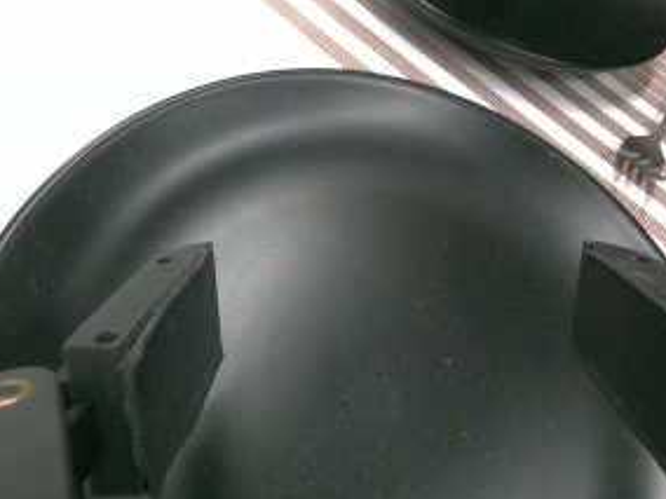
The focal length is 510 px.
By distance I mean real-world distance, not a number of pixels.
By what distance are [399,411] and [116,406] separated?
9.8 centimetres

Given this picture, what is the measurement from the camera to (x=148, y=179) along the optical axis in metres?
0.154

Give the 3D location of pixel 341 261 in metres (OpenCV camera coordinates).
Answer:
(0.003, 0.004, 0.166)

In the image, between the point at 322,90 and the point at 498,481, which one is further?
the point at 322,90

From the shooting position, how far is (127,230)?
0.147 m

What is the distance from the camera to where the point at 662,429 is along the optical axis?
7.4 cm

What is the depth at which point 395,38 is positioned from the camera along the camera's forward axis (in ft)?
0.841

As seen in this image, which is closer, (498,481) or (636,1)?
(498,481)

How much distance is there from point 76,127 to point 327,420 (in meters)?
0.139

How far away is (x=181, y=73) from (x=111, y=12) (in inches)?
1.76

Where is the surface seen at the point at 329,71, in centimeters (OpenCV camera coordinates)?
(-0.1, -6.4, 18.2)

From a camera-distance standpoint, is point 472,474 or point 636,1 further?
point 636,1

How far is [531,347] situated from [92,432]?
5.45 inches

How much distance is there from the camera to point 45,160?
178 mm

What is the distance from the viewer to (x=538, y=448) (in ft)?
0.487

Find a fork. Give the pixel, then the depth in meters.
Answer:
[664,118], 0.277 meters

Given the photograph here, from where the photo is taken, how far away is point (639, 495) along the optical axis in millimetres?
142

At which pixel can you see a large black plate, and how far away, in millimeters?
(338, 195), 177 millimeters

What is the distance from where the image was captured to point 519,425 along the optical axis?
15.1cm
